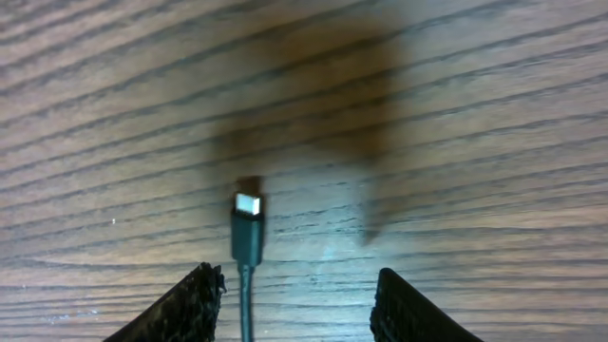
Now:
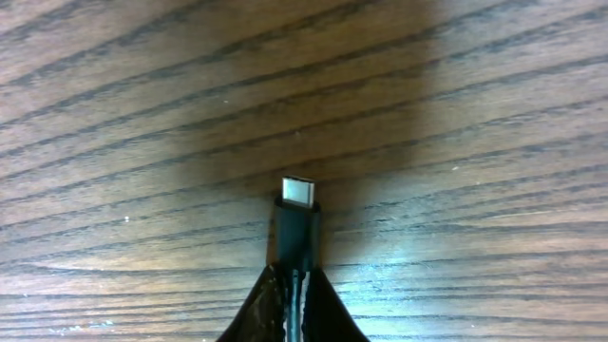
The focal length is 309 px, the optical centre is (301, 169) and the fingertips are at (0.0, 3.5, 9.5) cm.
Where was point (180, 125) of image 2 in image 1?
[156, 149]
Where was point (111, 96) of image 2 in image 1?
[107, 126]
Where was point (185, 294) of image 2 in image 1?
[159, 285]
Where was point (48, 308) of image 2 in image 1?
[43, 298]
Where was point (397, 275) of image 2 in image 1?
[328, 271]
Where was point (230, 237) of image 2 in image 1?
[196, 237]
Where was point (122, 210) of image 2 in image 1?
[110, 214]
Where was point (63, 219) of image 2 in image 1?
[62, 221]
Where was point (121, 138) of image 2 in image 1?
[113, 157]
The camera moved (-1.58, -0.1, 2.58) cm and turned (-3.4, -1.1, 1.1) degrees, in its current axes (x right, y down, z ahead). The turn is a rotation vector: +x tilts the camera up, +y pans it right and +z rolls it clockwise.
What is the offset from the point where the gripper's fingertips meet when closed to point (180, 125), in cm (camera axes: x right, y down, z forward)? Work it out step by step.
Match in image 1: (156, 149)
Lens distortion: small
Without the rotation = (156, 149) rotated by (3.4, 1.1, -1.1) degrees = (162, 133)
Disparity in x = 162 - 180 = -18 px
Pixels from centre = 162 - 301 = -139 px
Depth = (focal length * move right - pixels from centre * move ahead) / disparity = (309 * (-1.58) - (-139) * 2.58) / (-18) = (-488.22 - (-358.62)) / (-18) = -129.6 / (-18) = 7.2 cm
Right of the camera = (x - centre x) * depth / focal length = (180 - 301) * 7.2 / 309 = -2.8 cm
Down from the camera = (y - centre y) * depth / focal length = (125 - 169) * 7.2 / 309 = -1.0 cm
From the fingertips = (right, down, depth) - fingertips = (-2.8, -1.0, 7.2) - (0.0, 3.5, 9.5) = (-2.8, -4.5, -2.3) cm
Between the fingers? no
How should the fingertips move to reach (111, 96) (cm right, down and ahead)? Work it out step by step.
Match in image 1: (107, 126)
Lens distortion: small
Without the rotation = (107, 126) rotated by (3.4, 1.1, -1.1) degrees = (112, 111)
Disparity in y = 111 - 96 = 15 px
Pixels from centre = 111 - 169 = -58 px
Depth = (focal length * move down - pixels from centre * move ahead) / disparity = (309 * (-0.1) - (-58) * 2.58) / 15 = (-30.9 - (-149.64)) / 15 = 118.74 / 15 = 7.9 cm
Right of the camera = (x - centre x) * depth / focal length = (111 - 301) * 7.9 / 309 = -4.9 cm
Down from the camera = (y - centre y) * depth / focal length = (96 - 169) * 7.9 / 309 = -1.9 cm
From the fingertips = (right, down, depth) - fingertips = (-4.9, -1.9, 7.9) - (0.0, 3.5, 9.5) = (-4.9, -5.4, -1.6) cm
Between the fingers? no
